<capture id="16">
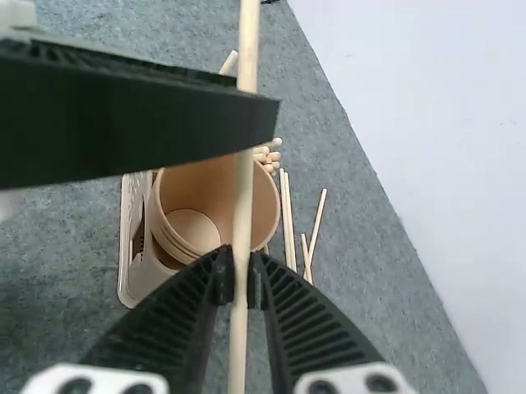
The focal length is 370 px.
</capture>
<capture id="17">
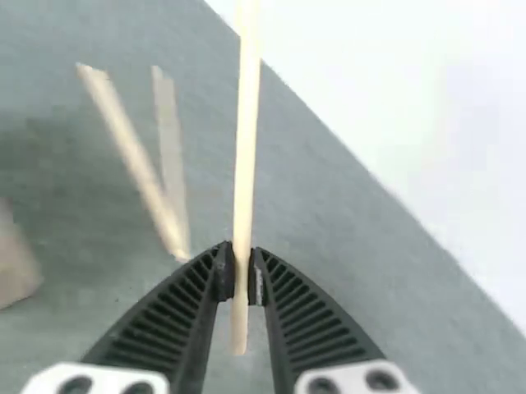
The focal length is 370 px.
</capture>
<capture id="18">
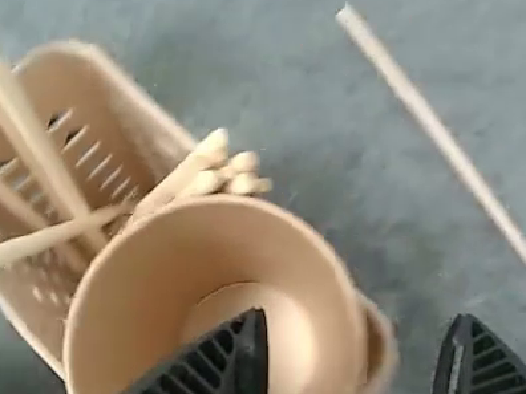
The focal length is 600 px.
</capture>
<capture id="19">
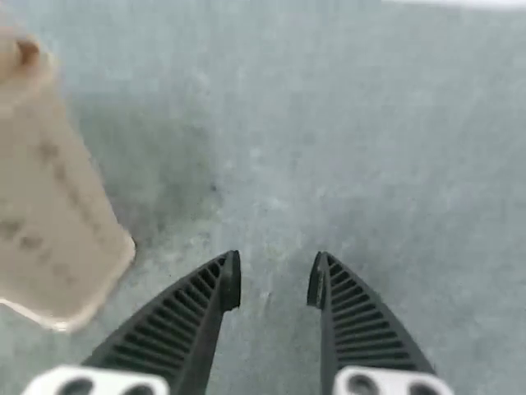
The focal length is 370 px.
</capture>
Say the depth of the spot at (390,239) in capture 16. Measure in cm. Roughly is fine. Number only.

55

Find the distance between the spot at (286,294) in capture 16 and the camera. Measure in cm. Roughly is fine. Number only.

11

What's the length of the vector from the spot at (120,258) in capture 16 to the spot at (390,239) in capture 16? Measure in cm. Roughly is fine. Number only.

38

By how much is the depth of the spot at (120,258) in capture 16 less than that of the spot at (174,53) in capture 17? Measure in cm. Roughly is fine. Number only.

6

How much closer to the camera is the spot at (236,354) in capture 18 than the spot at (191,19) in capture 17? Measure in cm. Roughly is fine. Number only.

33

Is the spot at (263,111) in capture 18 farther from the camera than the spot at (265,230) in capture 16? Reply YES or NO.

YES

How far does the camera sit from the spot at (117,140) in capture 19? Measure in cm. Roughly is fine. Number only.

27

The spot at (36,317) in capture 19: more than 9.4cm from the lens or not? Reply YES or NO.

YES

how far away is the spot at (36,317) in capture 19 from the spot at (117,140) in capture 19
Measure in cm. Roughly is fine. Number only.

13

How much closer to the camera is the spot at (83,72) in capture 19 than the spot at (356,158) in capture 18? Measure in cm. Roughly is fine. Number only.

5

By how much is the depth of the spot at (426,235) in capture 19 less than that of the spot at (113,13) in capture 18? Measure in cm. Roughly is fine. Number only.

13

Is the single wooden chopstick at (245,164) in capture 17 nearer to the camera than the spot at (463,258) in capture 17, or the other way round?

single wooden chopstick at (245,164) in capture 17

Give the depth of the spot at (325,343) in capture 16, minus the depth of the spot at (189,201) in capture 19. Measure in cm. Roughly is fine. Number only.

-16

